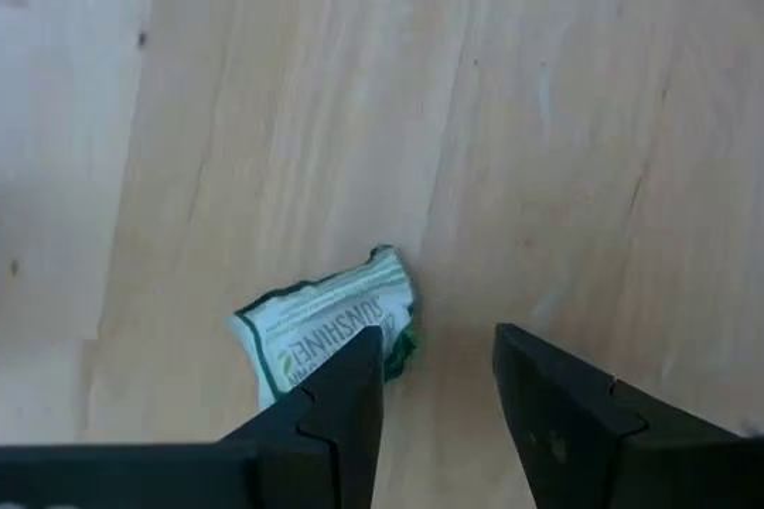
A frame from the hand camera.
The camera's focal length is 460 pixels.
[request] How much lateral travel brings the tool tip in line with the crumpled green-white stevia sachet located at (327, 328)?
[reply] Roughly 27 mm to the left.
